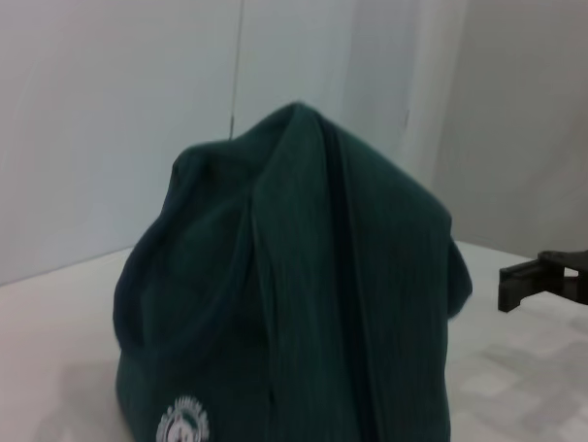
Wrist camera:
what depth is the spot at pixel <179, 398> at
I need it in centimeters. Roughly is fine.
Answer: 28cm
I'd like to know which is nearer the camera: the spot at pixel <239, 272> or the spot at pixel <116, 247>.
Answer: the spot at pixel <239, 272>
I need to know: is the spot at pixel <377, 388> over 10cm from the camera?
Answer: yep
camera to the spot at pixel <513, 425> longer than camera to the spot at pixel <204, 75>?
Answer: nope
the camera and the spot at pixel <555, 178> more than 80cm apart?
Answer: yep
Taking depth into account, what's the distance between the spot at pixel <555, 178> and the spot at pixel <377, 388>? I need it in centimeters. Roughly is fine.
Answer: 136cm
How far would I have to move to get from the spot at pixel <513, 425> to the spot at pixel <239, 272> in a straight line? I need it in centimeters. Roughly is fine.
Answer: 28cm
